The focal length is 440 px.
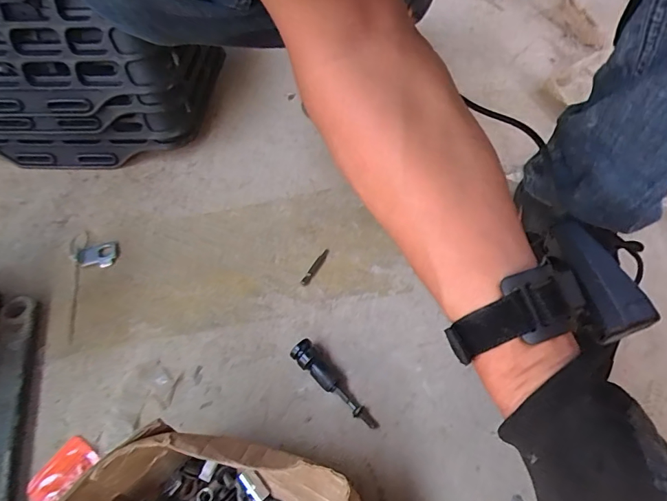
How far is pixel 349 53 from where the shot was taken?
0.833 ft

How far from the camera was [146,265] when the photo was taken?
1.528 feet

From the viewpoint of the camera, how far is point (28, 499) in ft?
1.110

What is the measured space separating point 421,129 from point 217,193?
1.079ft

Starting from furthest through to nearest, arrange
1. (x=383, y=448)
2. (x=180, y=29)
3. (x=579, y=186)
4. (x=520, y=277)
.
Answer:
(x=383, y=448) → (x=579, y=186) → (x=180, y=29) → (x=520, y=277)

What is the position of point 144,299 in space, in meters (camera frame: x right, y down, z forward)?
(-0.189, 0.049, 0.441)

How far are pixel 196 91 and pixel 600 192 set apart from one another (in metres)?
0.462

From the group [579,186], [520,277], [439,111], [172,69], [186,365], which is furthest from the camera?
[172,69]

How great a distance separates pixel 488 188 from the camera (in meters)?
0.247

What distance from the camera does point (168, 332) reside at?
0.420 meters

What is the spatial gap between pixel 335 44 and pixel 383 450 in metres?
0.304

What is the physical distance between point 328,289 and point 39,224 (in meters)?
0.345

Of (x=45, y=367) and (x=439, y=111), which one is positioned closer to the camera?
(x=439, y=111)

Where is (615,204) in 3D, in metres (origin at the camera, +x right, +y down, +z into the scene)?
(0.197, -0.032, 0.306)

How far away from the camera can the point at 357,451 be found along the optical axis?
1.180 ft

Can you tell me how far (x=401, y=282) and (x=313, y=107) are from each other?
0.231 m

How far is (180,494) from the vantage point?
0.333 m

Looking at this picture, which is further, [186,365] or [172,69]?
[172,69]

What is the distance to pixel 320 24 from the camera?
24.2 cm

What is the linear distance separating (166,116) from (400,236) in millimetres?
385

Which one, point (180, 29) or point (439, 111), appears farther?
point (180, 29)

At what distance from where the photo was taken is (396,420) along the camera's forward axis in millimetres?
373

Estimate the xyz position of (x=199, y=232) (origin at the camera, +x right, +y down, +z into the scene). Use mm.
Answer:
(-149, -20, 486)
